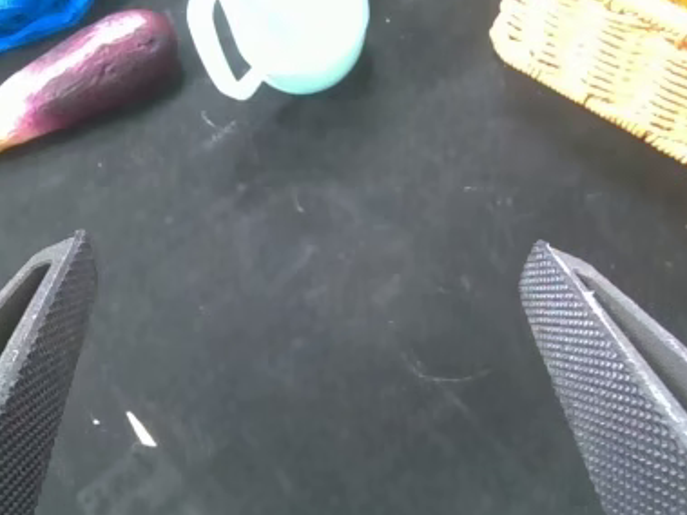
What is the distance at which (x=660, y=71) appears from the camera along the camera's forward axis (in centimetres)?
26.4

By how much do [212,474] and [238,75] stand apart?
22.8 centimetres

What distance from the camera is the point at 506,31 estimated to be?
12.38 inches

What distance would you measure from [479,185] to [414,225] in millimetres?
37

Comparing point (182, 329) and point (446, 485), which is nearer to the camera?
point (446, 485)

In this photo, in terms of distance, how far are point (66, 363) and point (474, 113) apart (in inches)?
10.12

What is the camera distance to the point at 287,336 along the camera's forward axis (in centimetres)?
27.4

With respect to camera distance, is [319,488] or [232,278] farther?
[232,278]

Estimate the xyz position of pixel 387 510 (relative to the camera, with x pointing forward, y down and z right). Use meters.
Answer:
(0.237, 0.102, 0.017)

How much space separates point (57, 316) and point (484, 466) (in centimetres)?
18.9

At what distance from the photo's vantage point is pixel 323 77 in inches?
12.90

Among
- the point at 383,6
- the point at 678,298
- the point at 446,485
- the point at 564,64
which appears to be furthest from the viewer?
the point at 383,6

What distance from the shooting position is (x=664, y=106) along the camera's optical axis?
27.5 cm

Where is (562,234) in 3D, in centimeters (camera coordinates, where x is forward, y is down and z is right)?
(28.2, -1.0, 9.8)

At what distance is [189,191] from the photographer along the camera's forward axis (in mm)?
319

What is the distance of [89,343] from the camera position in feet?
0.934

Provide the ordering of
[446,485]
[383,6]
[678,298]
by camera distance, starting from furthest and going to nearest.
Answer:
[383,6], [678,298], [446,485]

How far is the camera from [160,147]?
0.335 meters

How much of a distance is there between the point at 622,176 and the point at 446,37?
0.399ft

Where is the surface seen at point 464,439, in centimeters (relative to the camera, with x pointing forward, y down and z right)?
(24.7, 7.5, 4.9)

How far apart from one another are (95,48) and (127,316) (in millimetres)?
159

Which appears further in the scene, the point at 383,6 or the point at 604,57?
the point at 383,6

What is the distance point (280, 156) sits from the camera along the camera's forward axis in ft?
1.052
